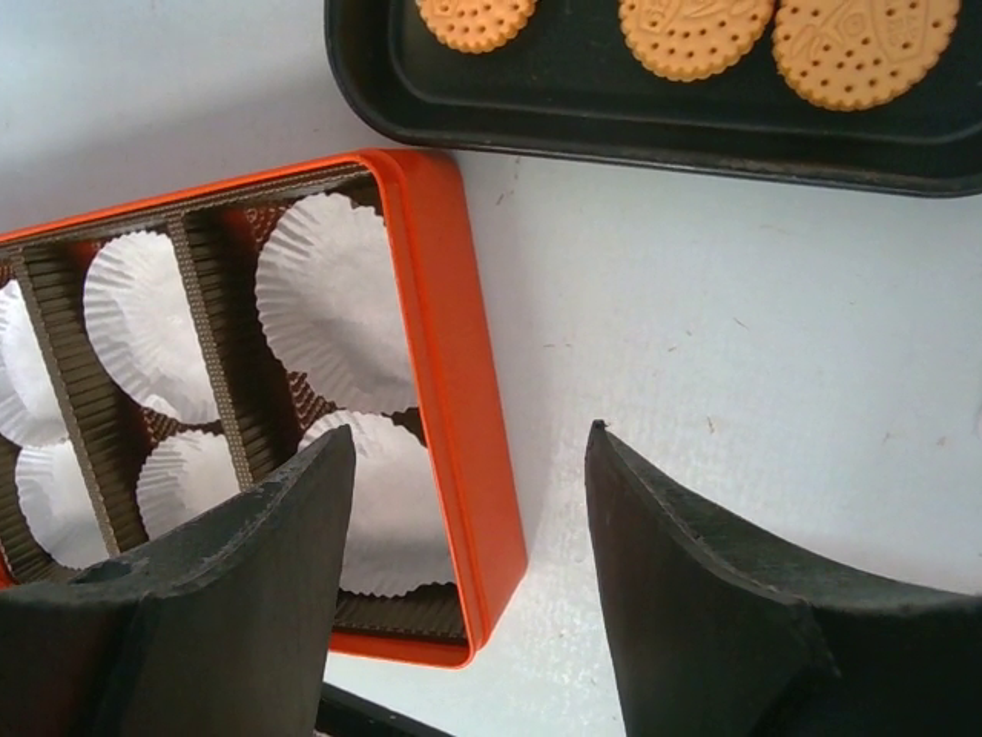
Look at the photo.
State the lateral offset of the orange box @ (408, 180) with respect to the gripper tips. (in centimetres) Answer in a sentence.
Measured left/right from the fingertips, the orange box @ (408, 180) sits 2.1 cm left.

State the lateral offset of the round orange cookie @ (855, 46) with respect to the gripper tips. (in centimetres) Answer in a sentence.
Measured left/right from the fingertips, the round orange cookie @ (855, 46) sits 11.5 cm right.

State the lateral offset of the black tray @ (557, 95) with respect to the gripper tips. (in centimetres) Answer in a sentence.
Measured left/right from the fingertips, the black tray @ (557, 95) sits 3.2 cm right.

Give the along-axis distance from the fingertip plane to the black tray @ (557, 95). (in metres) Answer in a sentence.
In the gripper's forward direction, the gap from the tips to the black tray @ (557, 95) measures 0.148 m.

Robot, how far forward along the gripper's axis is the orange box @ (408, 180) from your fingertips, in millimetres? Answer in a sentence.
Along where the gripper points, the separation between its tips and the orange box @ (408, 180) is 111 mm.

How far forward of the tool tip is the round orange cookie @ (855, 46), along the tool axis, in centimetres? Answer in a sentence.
Measured along the approach axis, the fingertips are short of the round orange cookie @ (855, 46) by 11.5 cm.

